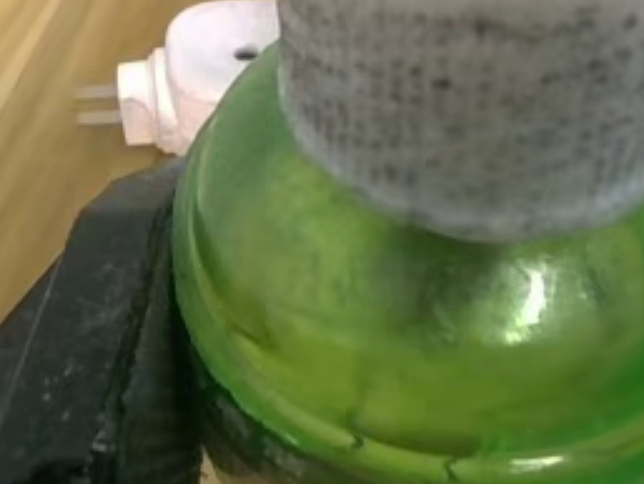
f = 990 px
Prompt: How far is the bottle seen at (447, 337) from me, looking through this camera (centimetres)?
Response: 6.1

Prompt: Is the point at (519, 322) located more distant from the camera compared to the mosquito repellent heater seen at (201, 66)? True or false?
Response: False

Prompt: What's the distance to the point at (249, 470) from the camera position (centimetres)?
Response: 7.2

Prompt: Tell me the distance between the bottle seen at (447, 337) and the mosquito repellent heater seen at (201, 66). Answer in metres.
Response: 0.280

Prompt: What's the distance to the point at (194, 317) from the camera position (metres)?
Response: 0.069

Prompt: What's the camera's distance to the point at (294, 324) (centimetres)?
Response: 6.4

